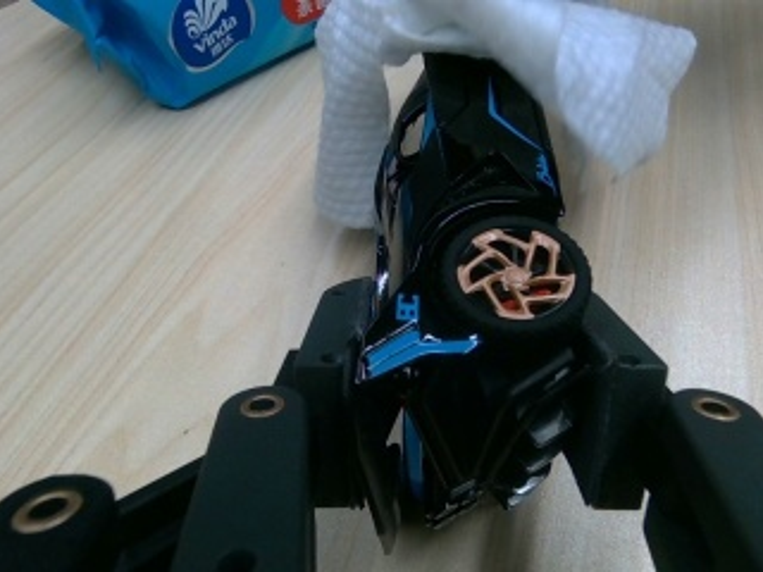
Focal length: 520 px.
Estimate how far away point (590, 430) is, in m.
0.074
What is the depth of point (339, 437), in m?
0.076
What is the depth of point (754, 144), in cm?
18.1
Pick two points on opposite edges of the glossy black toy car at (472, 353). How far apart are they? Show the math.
True size ~ 8.2 cm
Edges: (458, 511), (498, 67)
Apparent size = sqrt((498 - 458)**2 + (511 - 67)**2) = 446 px
